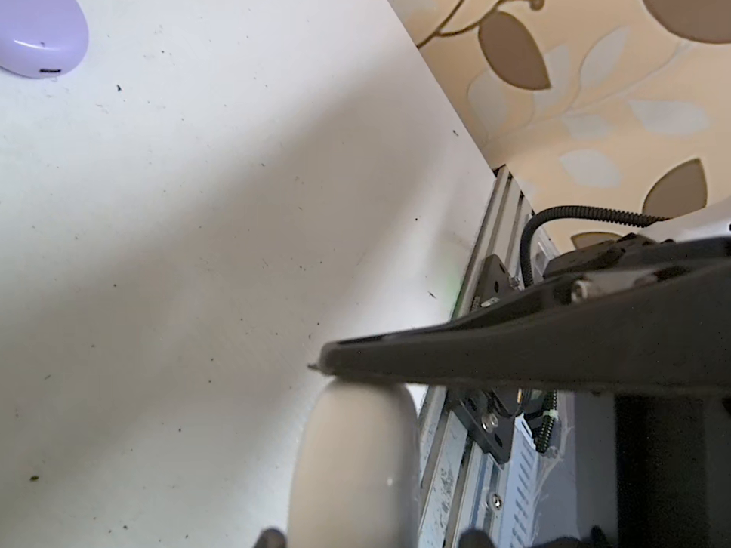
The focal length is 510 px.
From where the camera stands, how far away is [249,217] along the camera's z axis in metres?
0.281

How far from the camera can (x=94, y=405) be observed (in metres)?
0.187

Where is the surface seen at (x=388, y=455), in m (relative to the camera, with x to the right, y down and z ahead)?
(0.004, 0.028, 0.085)

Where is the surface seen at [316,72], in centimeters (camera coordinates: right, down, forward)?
(-3.7, -14.7, 39.5)

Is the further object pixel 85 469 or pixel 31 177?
pixel 31 177

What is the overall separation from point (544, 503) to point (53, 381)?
36.0cm

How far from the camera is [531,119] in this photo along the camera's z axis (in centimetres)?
64.3

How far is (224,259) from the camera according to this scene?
258mm

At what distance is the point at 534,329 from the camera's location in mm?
89

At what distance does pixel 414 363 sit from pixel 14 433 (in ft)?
0.479

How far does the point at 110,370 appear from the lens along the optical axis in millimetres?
196

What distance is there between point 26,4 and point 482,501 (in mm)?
352

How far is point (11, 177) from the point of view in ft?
0.641

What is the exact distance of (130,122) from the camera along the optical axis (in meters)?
0.245

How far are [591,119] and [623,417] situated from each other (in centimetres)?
57.8

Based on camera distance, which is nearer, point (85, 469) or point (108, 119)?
point (85, 469)

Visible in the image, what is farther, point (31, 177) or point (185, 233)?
point (185, 233)
